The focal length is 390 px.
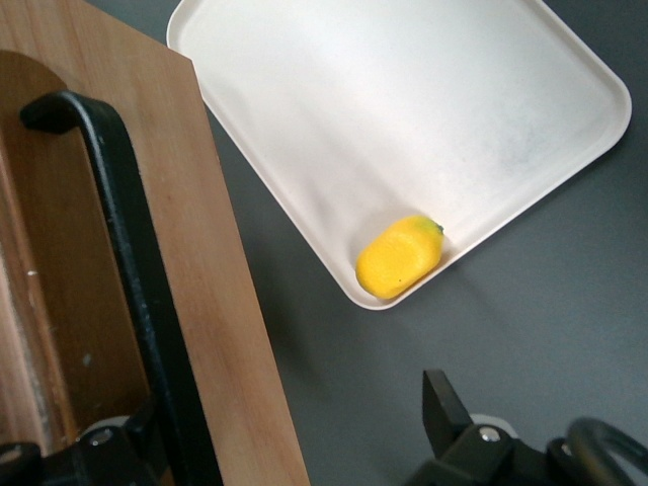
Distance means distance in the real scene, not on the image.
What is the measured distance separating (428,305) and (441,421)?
0.251 metres

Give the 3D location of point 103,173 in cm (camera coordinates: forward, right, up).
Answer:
(11.5, -6.7, 2.1)

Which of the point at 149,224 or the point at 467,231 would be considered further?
the point at 467,231

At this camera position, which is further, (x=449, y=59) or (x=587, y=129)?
(x=449, y=59)

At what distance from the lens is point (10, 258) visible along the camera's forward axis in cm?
11.6

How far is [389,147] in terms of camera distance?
1.141 ft

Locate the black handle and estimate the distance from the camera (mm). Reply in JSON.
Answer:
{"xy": [122, 234], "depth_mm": 113}

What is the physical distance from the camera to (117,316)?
14.0cm

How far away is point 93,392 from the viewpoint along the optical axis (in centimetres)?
12.5

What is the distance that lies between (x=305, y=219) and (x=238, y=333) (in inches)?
8.08

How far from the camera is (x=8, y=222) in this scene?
0.118 metres

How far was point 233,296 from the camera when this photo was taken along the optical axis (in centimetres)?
20.0

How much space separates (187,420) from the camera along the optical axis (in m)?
0.117

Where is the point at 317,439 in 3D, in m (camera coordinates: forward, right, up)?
(0.408, -0.012, -0.207)

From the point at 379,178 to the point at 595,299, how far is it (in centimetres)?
19.8

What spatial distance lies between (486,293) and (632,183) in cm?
13.2

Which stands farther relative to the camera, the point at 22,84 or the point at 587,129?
the point at 587,129

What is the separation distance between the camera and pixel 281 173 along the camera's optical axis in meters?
0.391
